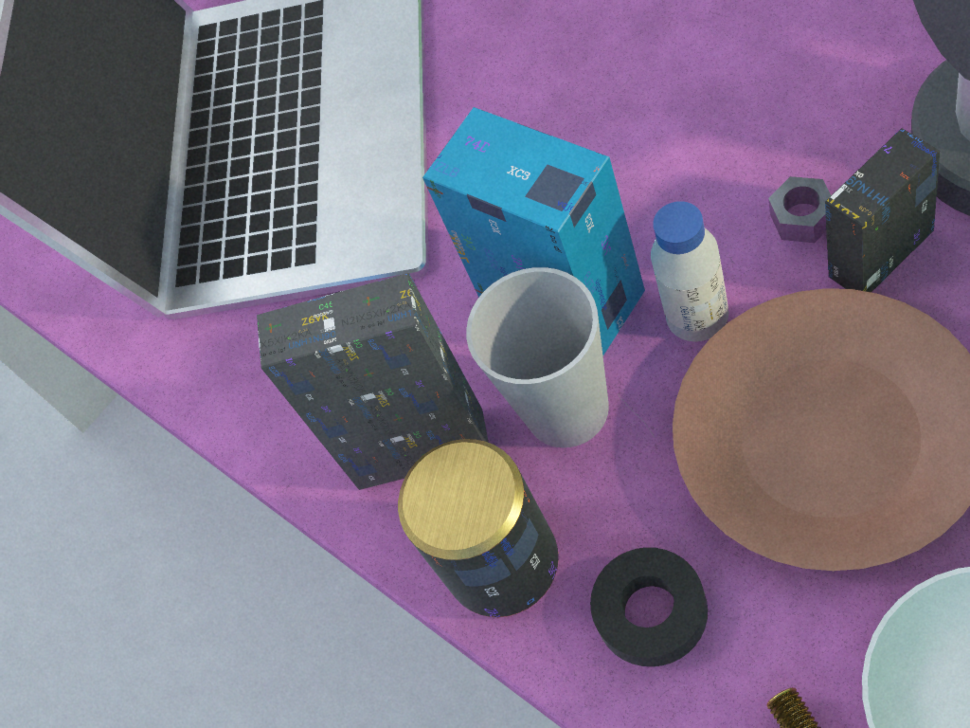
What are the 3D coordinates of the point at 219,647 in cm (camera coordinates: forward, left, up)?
(188.0, 36.9, -39.4)

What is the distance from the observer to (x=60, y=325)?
104.3 cm

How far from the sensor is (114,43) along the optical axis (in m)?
1.05

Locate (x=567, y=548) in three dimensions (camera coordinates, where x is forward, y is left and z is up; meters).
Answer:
(0.855, -0.052, -0.116)

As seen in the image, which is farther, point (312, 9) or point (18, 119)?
point (312, 9)

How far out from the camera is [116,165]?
1005 mm

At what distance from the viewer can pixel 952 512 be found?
783 millimetres

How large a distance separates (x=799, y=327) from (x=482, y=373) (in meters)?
0.21

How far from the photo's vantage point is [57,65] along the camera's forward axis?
3.205 feet

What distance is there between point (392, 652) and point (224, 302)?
0.92m

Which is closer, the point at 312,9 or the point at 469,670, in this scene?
the point at 312,9

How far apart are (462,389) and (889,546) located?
10.73 inches

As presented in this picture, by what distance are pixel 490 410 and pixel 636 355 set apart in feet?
0.34

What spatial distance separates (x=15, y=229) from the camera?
1103mm

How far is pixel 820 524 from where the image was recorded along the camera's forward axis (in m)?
0.81

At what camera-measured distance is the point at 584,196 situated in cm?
79.5

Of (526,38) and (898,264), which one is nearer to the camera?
(898,264)

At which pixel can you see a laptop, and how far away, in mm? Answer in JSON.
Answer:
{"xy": [218, 145], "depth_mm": 1076}
